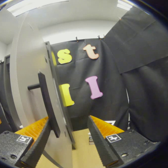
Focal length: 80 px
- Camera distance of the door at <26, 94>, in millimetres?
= 101
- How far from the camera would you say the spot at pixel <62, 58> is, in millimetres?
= 883
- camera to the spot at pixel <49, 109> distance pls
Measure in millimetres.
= 107
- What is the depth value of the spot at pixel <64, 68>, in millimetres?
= 863
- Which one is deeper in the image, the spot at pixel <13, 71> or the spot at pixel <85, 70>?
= spot at pixel <85, 70>
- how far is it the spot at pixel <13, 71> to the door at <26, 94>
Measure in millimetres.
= 46
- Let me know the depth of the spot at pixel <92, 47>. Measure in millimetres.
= 880
